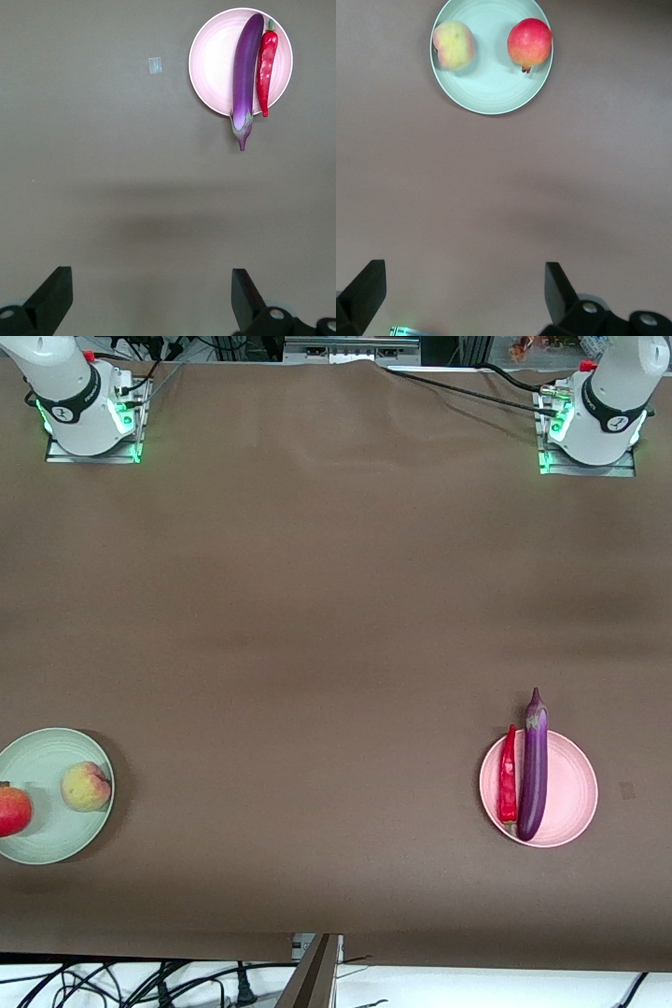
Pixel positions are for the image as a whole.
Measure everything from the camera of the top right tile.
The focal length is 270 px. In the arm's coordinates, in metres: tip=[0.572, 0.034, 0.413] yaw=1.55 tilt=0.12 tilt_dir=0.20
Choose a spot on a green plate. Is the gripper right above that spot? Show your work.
Green plate: pixel (492, 91)
Spot straight below the gripper: (472, 152)
Offset right in the picture ~ 0.043 m
Offset up in the picture ~ 0.121 m
Picture right, in the arm's axes = (cos(yaw), sin(yaw)) = (cos(1.55), sin(1.55)) = (0.021, 1.000)
Picture up, in the arm's axes = (-sin(yaw), cos(yaw)) = (-1.000, 0.021)
Move = offset right * picture right + offset up * picture up = 0.043 * (0.021, 1.000) + 0.121 * (-1.000, 0.021) = (-0.120, 0.046) m
New position = tip + move = (0.572, 0.034) + (-0.120, 0.046) = (0.452, 0.080) m
Distance to move = sqrt((-0.120)**2 + 0.046**2) = 0.129 m
Lined up (within 0.02 m)? 0.129 >= 0.02, so no
